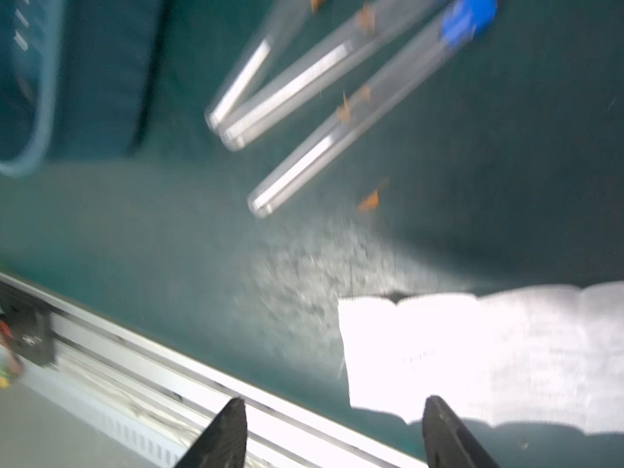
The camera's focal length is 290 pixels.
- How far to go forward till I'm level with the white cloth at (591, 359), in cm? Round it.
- 5 centimetres
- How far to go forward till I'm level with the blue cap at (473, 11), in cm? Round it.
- 11 centimetres
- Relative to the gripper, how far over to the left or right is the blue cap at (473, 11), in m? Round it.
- 0.07 metres right
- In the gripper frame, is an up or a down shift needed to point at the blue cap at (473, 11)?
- up
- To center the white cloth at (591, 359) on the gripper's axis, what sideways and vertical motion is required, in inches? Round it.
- 5 inches right / 1 inch down
